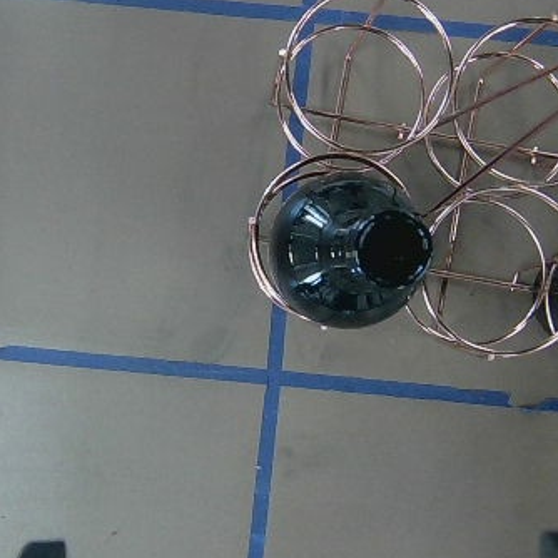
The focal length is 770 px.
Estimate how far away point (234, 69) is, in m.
0.506
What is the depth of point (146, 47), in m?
0.506
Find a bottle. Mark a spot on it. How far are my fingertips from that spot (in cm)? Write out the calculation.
Where the fingertips would meet: pixel (299, 554), depth ≈ 16.0 cm
Bottle: pixel (350, 243), depth ≈ 25.8 cm
Forward = object depth - fingertip depth = 25.8 - 16.0 = 9.8 cm
Right of the fingertips ≈ 2.3 cm
Down from the fingertips ≈ -6.7 cm
Straight-line distance = sqrt(forward^2 + right^2 + down^2) = sqrt(9.8^2 + 2.3^2 + (-6.7)^2) = 12.1 cm
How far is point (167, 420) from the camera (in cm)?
50.0
